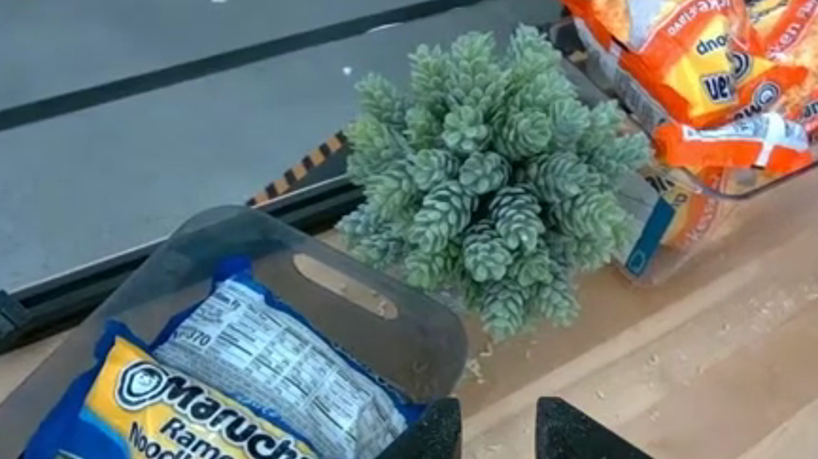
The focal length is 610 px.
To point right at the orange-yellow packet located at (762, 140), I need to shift 15.9 cm right and 3.2 cm up.
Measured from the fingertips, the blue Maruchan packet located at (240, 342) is 19.7 cm away.
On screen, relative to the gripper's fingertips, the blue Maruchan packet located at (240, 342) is higher.
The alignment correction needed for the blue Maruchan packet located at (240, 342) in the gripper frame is 10.1 cm left and 5.2 cm down.
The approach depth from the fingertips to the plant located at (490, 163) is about 17.3 cm.
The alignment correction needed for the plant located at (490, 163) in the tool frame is 1.1 cm right and 2.7 cm up.
